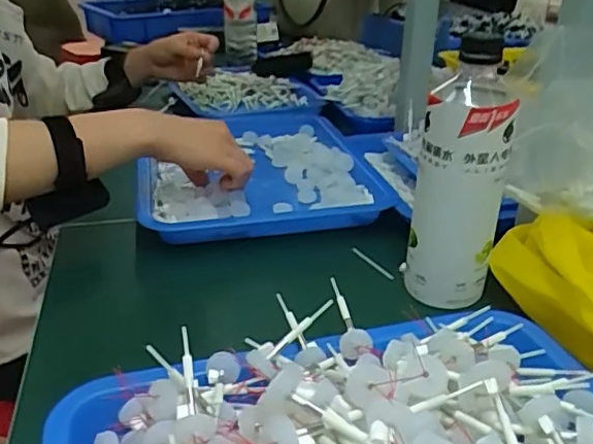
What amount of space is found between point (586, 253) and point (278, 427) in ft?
0.886

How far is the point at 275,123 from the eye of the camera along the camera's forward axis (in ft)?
2.900

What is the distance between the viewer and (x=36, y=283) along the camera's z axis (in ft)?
2.651

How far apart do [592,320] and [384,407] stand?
0.197m

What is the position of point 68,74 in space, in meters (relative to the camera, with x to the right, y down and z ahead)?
(-0.376, -0.244, 0.984)

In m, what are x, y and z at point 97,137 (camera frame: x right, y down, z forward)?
(-0.175, -0.074, 0.523)

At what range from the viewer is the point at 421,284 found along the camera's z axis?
496 mm

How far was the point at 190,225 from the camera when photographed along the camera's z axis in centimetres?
55.6

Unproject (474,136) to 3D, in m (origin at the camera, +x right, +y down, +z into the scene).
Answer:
(0.129, -0.062, 0.430)

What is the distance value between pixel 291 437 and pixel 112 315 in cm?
29.8

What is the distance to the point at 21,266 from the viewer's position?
0.781m

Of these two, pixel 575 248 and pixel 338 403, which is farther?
pixel 575 248

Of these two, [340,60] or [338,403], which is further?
[340,60]

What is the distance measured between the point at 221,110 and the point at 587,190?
662mm

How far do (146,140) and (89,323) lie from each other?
0.175 m

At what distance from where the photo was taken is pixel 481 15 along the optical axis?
5.060 feet

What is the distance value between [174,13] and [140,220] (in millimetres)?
996

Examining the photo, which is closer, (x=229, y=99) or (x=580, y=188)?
(x=580, y=188)

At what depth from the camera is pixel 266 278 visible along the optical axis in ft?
1.721

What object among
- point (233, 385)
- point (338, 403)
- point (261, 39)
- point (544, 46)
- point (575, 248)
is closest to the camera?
point (338, 403)

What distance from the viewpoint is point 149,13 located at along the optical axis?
137.9cm

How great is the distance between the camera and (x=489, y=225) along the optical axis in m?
0.469

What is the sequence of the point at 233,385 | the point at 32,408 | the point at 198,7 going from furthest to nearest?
1. the point at 198,7
2. the point at 32,408
3. the point at 233,385
